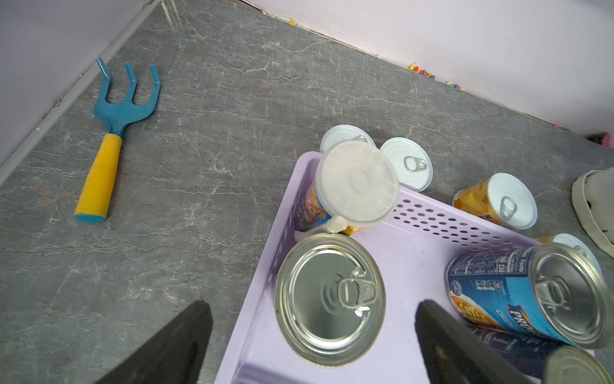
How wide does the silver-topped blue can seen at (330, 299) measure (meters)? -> About 0.079 m.
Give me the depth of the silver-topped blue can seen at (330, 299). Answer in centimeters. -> About 14.9 cm.
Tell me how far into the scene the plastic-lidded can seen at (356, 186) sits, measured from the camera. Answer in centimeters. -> About 16.0 cm.
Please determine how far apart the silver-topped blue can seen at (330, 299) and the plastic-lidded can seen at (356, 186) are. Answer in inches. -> About 3.0 in.
